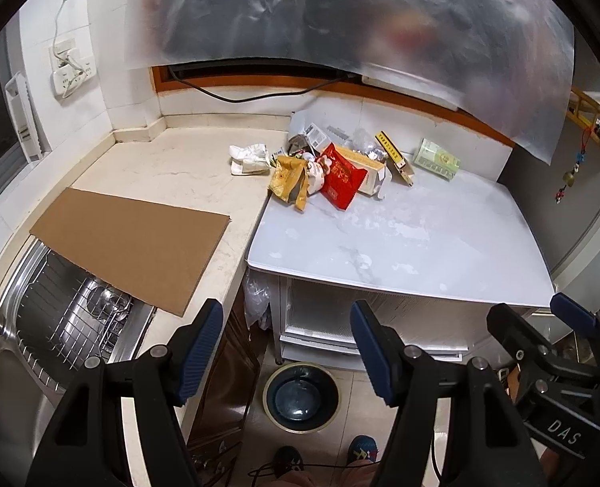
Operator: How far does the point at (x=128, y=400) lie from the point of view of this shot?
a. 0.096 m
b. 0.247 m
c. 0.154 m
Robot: c
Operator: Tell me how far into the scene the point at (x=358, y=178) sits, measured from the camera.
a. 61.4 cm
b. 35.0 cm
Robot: b
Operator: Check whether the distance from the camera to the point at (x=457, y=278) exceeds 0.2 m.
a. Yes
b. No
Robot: a
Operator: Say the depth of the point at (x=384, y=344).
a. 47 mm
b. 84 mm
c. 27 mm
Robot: b
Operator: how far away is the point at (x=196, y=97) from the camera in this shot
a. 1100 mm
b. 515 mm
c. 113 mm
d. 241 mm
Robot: b
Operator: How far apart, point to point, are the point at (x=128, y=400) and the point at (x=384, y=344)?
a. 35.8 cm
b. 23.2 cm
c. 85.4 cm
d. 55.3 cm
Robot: b
